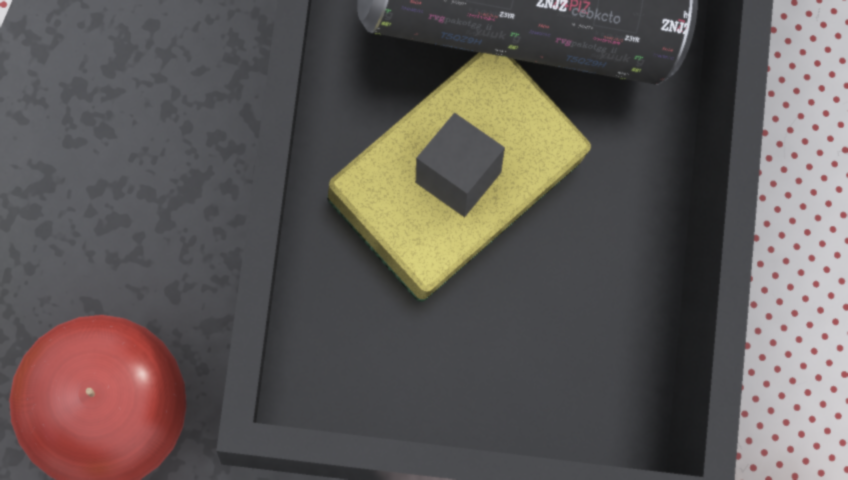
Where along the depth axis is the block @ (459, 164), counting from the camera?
Depth: 29.7in.
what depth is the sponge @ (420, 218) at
About 30.6in.
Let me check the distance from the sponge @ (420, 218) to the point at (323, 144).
Approximately 2.5in.
